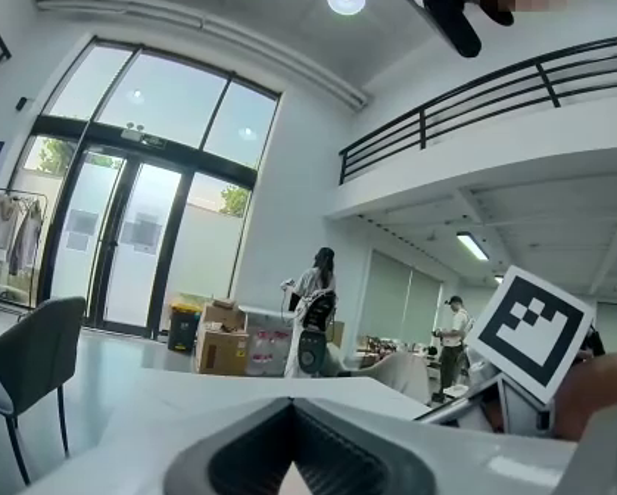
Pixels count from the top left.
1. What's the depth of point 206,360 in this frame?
roughly 1.80 metres
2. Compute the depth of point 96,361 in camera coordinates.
roughly 1.31 metres
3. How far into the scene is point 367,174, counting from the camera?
roughly 2.96 metres
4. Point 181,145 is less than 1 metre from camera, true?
nope
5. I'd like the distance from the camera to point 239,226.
roughly 3.10 metres
